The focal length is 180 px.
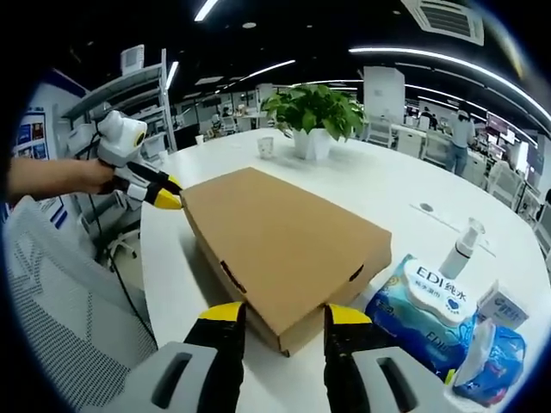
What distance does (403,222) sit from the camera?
12.96 inches

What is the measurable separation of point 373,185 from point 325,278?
0.441 meters

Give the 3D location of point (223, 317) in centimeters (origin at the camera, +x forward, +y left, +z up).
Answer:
(8.4, 3.3, -5.2)

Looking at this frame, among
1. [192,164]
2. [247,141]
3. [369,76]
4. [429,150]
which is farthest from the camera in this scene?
[369,76]

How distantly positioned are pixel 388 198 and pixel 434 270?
29.7 cm

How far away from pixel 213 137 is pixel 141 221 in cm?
522.8

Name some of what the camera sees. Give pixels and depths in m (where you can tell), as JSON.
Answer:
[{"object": "small carton", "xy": [504, 305]}, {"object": "box", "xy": [284, 237], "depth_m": 0.166}, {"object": "spray bottle", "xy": [461, 245]}, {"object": "mesh chair", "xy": [60, 292]}]

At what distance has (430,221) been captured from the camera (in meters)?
0.323

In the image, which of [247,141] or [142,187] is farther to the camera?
[247,141]

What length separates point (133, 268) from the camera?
1.174 metres

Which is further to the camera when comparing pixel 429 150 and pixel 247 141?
pixel 429 150

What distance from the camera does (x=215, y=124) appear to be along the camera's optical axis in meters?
4.848

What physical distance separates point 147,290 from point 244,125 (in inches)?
231.93

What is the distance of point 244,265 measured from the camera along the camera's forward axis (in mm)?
140

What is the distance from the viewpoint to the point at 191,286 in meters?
0.234

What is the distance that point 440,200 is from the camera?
40.0 centimetres

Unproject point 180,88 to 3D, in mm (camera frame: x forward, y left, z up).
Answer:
(4138, 3529, 4469)

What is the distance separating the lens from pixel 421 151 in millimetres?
2226
